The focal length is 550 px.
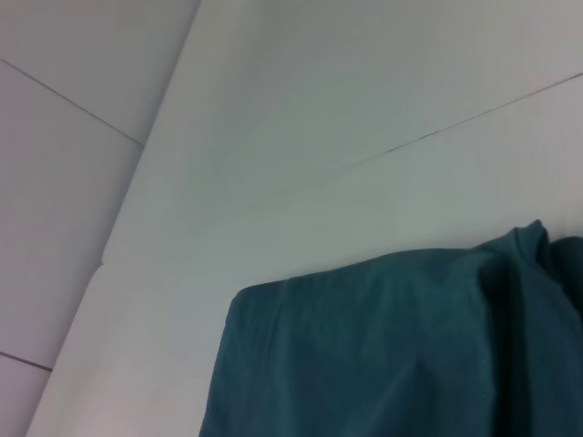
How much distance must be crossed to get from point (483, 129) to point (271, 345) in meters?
0.215

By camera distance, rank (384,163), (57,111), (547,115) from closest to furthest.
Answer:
1. (547,115)
2. (384,163)
3. (57,111)

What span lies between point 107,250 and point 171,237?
0.204 metres

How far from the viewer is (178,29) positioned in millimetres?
1032

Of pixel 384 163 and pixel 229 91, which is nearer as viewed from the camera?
pixel 384 163

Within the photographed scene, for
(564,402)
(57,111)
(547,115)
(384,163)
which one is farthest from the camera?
(57,111)

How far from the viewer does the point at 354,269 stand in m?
0.380

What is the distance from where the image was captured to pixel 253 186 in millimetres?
564

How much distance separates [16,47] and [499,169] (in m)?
0.768

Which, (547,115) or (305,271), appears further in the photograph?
(305,271)

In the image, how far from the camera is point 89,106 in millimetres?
895

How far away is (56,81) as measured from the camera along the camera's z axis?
2.838 feet

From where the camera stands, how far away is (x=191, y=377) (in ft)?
1.602

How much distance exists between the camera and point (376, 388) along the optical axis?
12.61 inches

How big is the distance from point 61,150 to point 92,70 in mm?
151

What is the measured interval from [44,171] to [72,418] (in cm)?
37.3

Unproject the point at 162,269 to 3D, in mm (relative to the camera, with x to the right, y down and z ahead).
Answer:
(-157, 58, 644)

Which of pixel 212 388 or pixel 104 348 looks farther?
pixel 104 348

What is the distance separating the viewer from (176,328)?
552 millimetres

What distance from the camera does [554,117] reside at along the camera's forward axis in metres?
0.320

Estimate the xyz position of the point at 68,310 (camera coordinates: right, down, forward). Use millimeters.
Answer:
(-337, 133, 821)

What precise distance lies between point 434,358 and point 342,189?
19.3cm

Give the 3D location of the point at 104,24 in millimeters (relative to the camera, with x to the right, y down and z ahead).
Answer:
(-323, -330, 934)
